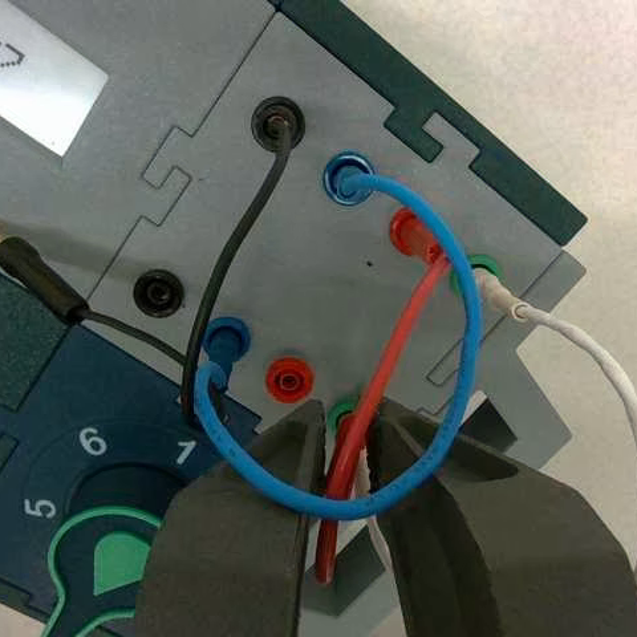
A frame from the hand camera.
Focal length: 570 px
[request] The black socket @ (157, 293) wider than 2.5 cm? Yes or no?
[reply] No
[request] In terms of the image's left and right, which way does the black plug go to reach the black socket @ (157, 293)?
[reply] right
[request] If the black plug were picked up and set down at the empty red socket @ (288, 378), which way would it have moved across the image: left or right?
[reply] right
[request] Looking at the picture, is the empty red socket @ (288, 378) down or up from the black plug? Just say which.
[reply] down
